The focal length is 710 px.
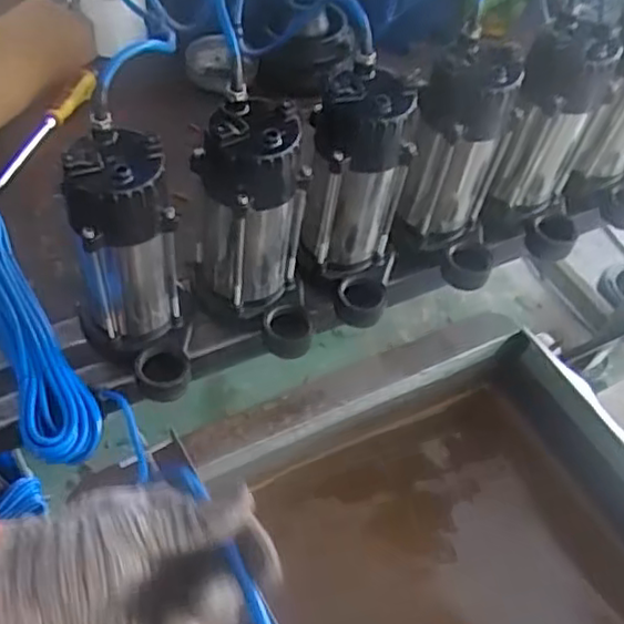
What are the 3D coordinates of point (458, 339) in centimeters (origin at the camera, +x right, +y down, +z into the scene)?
(16.4, 3.6, 83.4)

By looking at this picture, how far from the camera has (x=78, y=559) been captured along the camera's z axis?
1.064 feet

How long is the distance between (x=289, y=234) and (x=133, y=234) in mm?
187

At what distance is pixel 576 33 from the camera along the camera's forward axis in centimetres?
83.5

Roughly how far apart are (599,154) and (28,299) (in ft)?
2.327

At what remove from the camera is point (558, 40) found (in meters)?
0.777

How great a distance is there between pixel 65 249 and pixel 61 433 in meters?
0.266

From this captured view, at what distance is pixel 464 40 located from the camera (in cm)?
76.2

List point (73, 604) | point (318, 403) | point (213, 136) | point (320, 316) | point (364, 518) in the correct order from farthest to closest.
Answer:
point (364, 518)
point (320, 316)
point (318, 403)
point (213, 136)
point (73, 604)

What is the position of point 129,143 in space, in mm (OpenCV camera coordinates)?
(-160, -143, 623)

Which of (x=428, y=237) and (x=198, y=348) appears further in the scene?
(x=428, y=237)

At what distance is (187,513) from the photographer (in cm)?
35.1

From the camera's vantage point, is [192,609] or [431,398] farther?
[431,398]

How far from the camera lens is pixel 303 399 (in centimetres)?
74.1

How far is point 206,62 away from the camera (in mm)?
1076

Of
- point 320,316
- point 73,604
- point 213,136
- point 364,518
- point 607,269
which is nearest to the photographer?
point 73,604

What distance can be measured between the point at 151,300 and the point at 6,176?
0.292 meters

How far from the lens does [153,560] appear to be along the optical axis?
33.6 cm

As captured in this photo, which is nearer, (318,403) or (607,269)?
(318,403)

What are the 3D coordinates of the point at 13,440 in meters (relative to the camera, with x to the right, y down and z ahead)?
(-0.302, 0.131, 0.687)

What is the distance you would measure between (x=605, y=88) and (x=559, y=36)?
0.076m

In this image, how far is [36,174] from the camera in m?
0.905

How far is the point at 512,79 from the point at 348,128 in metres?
0.171
